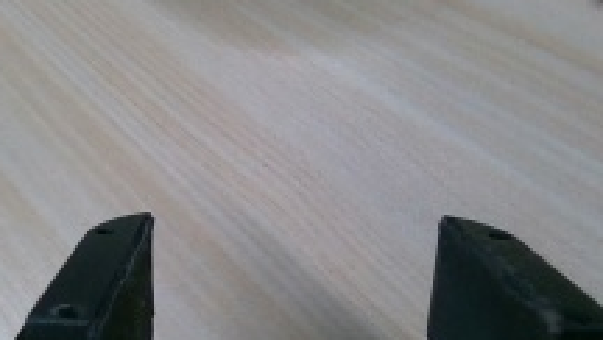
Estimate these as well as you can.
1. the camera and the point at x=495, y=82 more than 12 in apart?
No
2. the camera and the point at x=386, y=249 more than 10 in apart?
No
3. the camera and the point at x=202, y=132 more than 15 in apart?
No
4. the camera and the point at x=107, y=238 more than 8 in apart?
No
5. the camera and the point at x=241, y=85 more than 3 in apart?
Yes
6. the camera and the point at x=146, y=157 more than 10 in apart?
No
